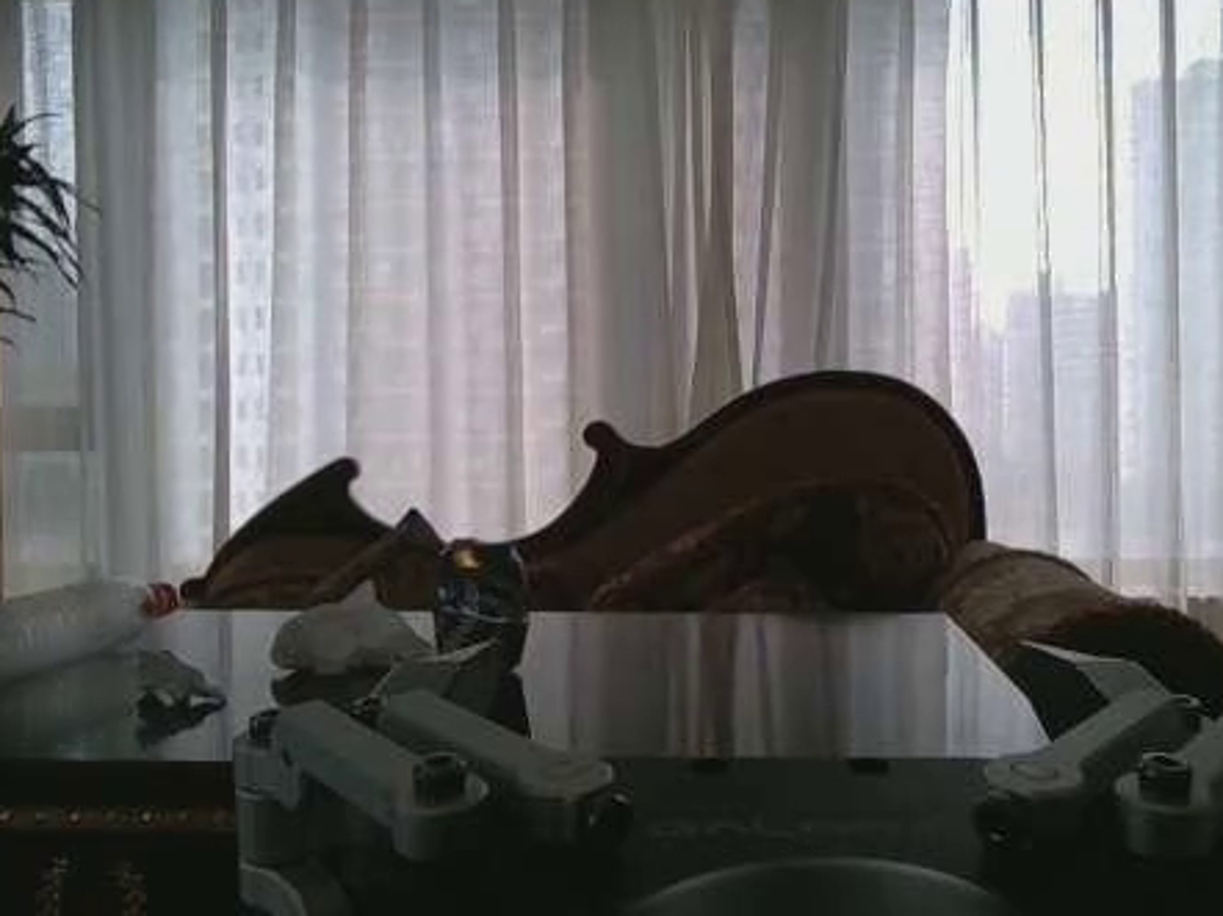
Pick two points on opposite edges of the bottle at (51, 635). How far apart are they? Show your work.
Actual size ~ 5.8 cm
Edges: (40, 592), (58, 662)
Apparent size = sqrt((58 - 40)**2 + (662 - 592)**2) = 72 px
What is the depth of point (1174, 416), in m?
2.84
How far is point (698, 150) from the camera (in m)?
2.85
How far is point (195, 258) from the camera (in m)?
2.88
